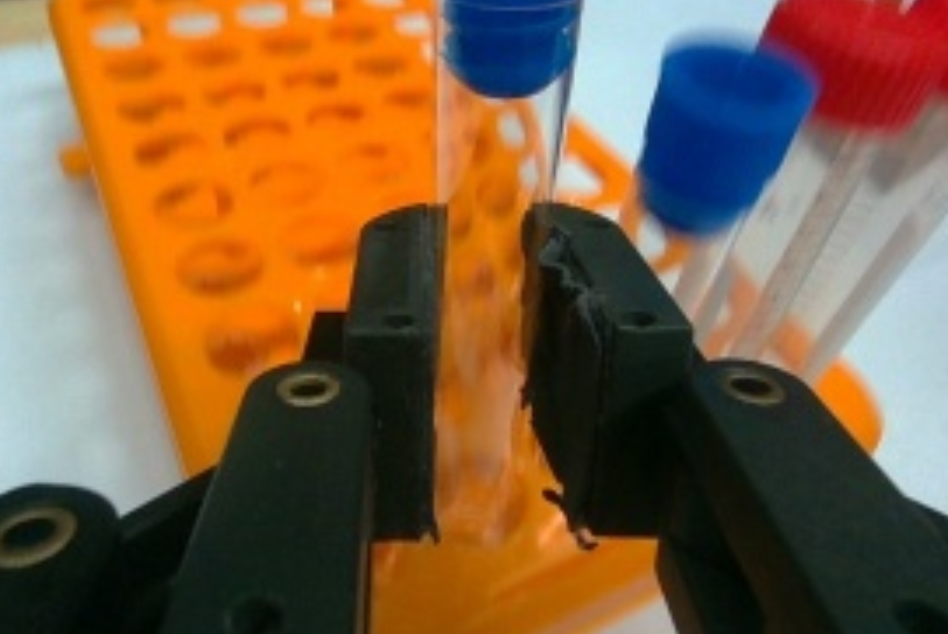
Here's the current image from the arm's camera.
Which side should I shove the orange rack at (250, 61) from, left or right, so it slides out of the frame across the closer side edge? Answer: right
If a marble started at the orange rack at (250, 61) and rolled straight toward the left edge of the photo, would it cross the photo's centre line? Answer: no
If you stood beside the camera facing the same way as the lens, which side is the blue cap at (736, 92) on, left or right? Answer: right
